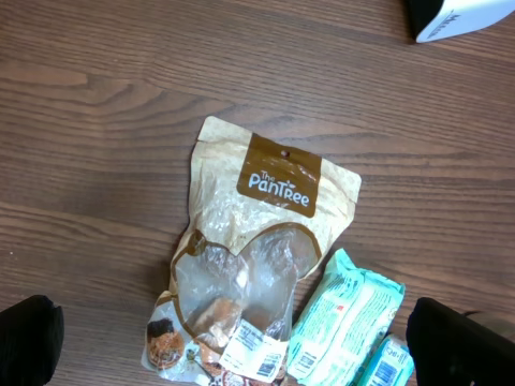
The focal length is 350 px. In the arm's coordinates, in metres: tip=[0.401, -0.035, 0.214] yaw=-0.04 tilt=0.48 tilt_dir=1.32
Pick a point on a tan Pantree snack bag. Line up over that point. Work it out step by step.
Tan Pantree snack bag: pixel (274, 196)
Going straight down, the gripper lands at: (198, 237)
Error right in the picture ≈ 0.061 m
Error up in the picture ≈ 0.033 m
Picture right, in the arm's axes = (cos(yaw), sin(yaw)) = (cos(-0.04), sin(-0.04)) = (0.999, -0.040)
Picture up, in the arm's axes = (-sin(yaw), cos(yaw)) = (0.040, 0.999)
Move = error right × picture right + error up × picture up = 0.061 × (0.999, -0.040) + 0.033 × (0.040, 0.999) = (0.062, 0.031) m
Goal = tip + move = (0.401, -0.035) + (0.062, 0.031) = (0.463, -0.004) m
Distance to move = √(0.062² + 0.031²) = 0.069 m
Lined up before the move (within 0.02 m)? 0.069 ≥ 0.02, so no
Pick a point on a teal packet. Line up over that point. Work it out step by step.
Teal packet: pixel (355, 301)
Going straight down, the gripper lands at: (198, 237)
Error right in the picture ≈ 0.135 m
Error up in the picture ≈ -0.057 m
Picture right, in the arm's axes = (cos(yaw), sin(yaw)) = (cos(-0.04), sin(-0.04)) = (0.999, -0.040)
Picture up, in the arm's axes = (-sin(yaw), cos(yaw)) = (0.040, 0.999)
Move = error right × picture right + error up × picture up = 0.135 × (0.999, -0.040) + (-0.057) × (0.040, 0.999) = (0.133, -0.062) m
Goal = tip + move = (0.401, -0.035) + (0.133, -0.062) = (0.534, -0.097) m
Distance to move = √(0.133² + (-0.062)²) = 0.147 m
Lined up before the move (within 0.02 m)? 0.147 ≥ 0.02, so no
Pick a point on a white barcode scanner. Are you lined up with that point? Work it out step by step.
White barcode scanner: pixel (443, 19)
Going straight down, the gripper lands at: (198, 237)
Error right in the picture ≈ 0.204 m
Error up in the picture ≈ 0.183 m
Picture right, in the arm's axes = (cos(yaw), sin(yaw)) = (cos(-0.04), sin(-0.04)) = (0.999, -0.040)
Picture up, in the arm's axes = (-sin(yaw), cos(yaw)) = (0.040, 0.999)
Move = error right × picture right + error up × picture up = 0.204 × (0.999, -0.040) + 0.183 × (0.040, 0.999) = (0.211, 0.175) m
Goal = tip + move = (0.401, -0.035) + (0.211, 0.175) = (0.612, 0.140) m
Distance to move = √(0.211² + 0.175²) = 0.274 m
Lined up (within 0.02 m)? 0.274 ≥ 0.02, so no
